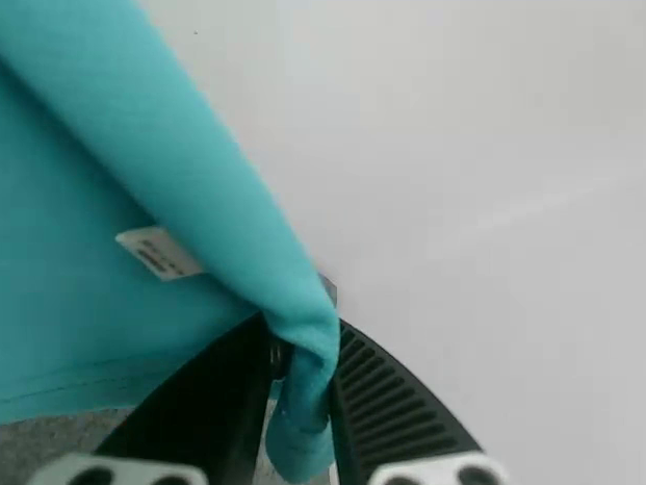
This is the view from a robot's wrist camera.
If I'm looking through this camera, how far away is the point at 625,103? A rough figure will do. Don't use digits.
Fifty-two centimetres
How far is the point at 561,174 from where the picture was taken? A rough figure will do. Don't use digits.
Sixty centimetres
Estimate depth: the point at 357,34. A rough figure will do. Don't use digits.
Forty-nine centimetres
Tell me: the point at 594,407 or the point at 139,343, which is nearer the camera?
The point at 139,343
